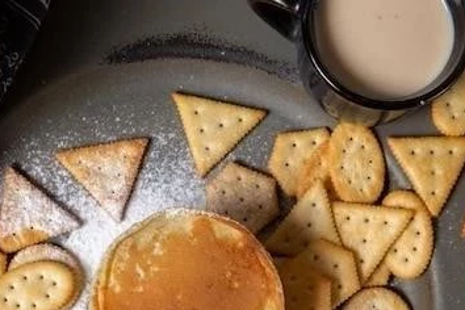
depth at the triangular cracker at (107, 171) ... 81.7 cm
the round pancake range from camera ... 76.6 cm
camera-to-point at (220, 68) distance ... 83.1 cm
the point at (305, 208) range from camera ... 80.8 cm
